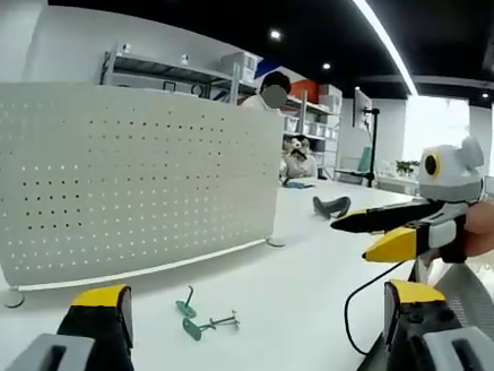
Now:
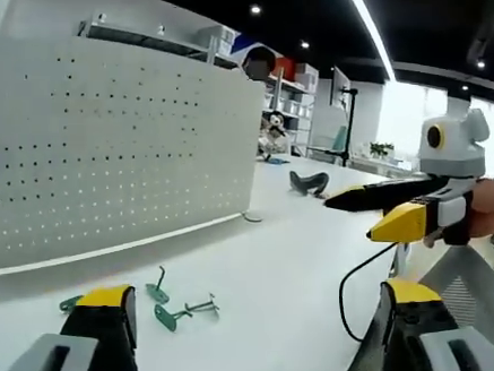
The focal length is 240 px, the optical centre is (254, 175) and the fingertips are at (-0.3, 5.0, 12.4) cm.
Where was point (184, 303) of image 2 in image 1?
[209, 318]
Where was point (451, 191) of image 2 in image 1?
[443, 215]
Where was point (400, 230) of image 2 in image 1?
[393, 252]
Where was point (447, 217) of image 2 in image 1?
[437, 240]
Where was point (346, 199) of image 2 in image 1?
[351, 223]
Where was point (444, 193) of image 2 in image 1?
[437, 218]
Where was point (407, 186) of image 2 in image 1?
[407, 209]
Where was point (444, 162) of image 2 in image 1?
[440, 188]
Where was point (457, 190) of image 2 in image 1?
[449, 214]
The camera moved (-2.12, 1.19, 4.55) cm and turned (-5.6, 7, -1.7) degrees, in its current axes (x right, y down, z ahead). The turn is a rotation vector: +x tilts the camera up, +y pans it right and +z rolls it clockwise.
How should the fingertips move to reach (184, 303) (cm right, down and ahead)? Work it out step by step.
In image 1: (209, 318)
Lens distortion: too large to triangulate
Depth ~ 30.0 cm
Right of the camera ~ -10.1 cm
Down from the camera ~ 18.6 cm
From the fingertips = (right, down, depth) - fingertips = (-10.1, 18.6, 30.0) - (-0.3, 5.0, 12.4) = (-9.8, 13.6, 17.6) cm
Between the fingers? no
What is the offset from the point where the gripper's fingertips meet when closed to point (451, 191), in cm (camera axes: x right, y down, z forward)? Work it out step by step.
In image 1: (443, 215)
Lens distortion: too large to triangulate
Depth ~ 17.9 cm
Right of the camera ~ 19.7 cm
Down from the camera ~ 1.7 cm
From the fingertips = (right, down, depth) - fingertips = (19.7, 1.7, 17.9) - (-0.3, 5.0, 12.4) = (20.0, -3.3, 5.5) cm
Between the fingers? no
